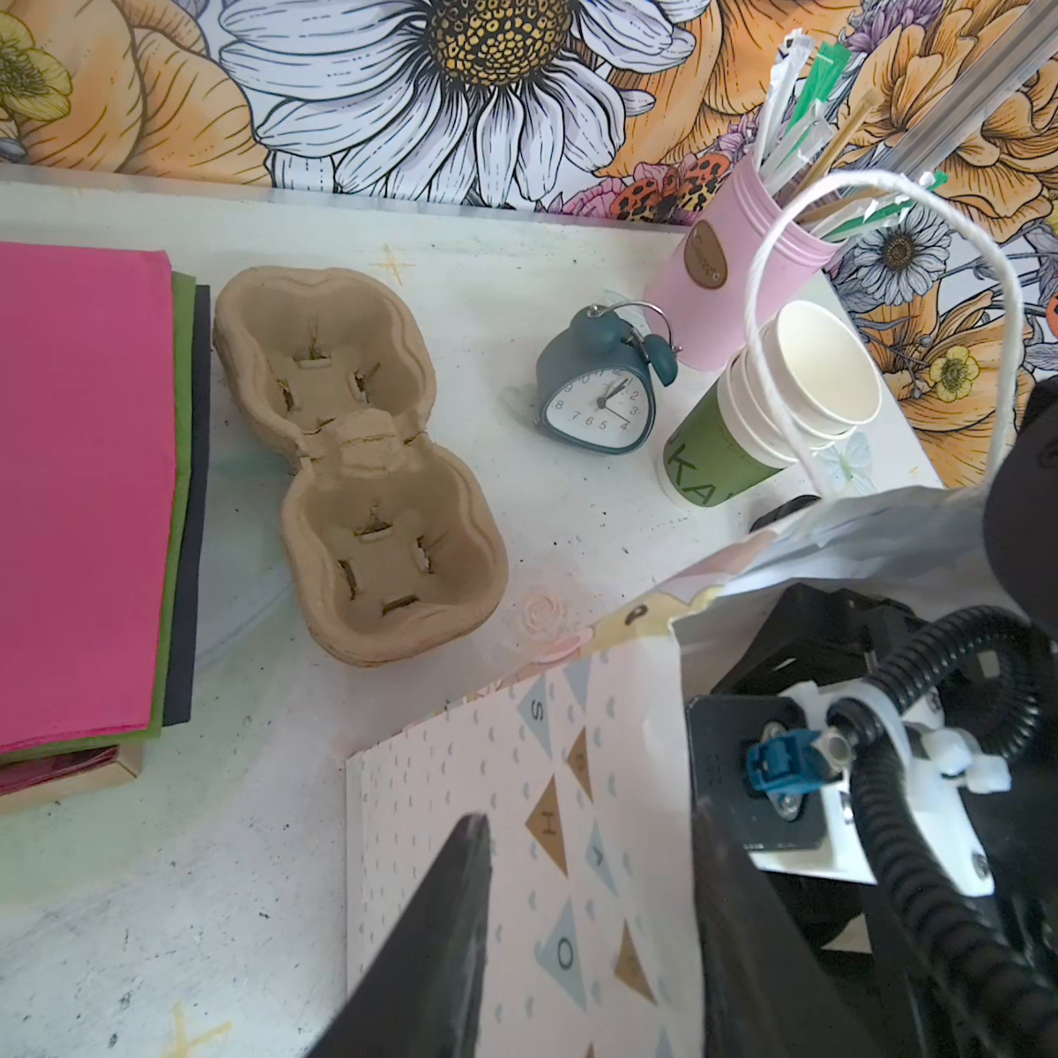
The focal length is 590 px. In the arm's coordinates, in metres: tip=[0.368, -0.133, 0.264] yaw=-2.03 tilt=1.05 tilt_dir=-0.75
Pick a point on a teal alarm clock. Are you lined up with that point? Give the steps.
Teal alarm clock: pixel (599, 361)
Where the gripper would land if it went straight down: (388, 863)
Offset right in the picture: about 0.095 m
Offset up in the picture: about 0.275 m
Picture right, in the arm's axes = (cos(yaw), sin(yaw)) = (cos(-2.03), sin(-2.03)) = (-0.443, -0.896)
Picture up, in the arm's axes = (-sin(yaw), cos(yaw)) = (0.896, -0.443)
Move = offset right * picture right + offset up * picture up = 0.095 * (-0.443, -0.896) + 0.275 * (0.896, -0.443) = (0.204, -0.207) m
Goal = tip + move = (0.368, -0.133) + (0.204, -0.207) = (0.572, -0.340) m
Distance to move = sqrt(0.204^2 + (-0.207)^2) = 0.291 m
Lined up (within 0.02 m)? 0.291 >= 0.02, so no
